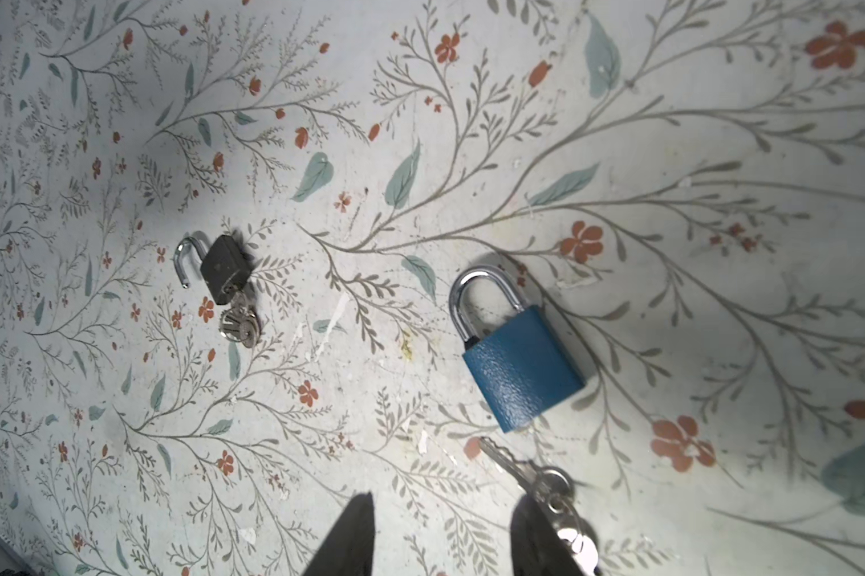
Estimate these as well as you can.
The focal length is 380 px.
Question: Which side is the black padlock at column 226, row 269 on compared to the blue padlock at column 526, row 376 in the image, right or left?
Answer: Left.

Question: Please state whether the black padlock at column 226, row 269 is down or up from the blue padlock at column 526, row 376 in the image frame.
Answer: Up.

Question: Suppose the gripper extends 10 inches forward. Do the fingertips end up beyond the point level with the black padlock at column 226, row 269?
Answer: Yes.

